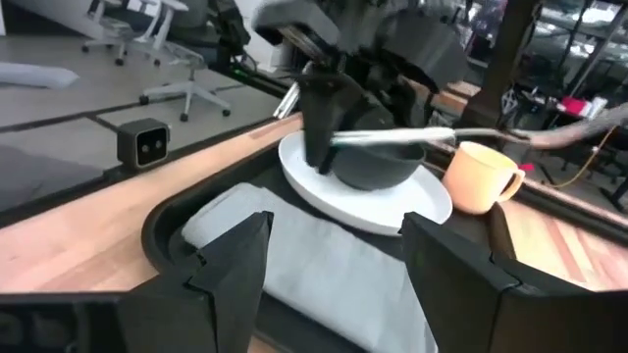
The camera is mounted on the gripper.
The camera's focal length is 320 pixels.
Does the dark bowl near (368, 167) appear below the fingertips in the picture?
No
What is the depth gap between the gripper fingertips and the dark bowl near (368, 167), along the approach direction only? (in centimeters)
About 27.8 centimeters
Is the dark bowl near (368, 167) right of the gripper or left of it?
Right
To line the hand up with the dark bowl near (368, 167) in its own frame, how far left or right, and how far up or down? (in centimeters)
Right by 5.9 centimeters and down by 7.6 centimeters
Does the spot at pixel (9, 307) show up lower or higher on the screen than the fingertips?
Lower
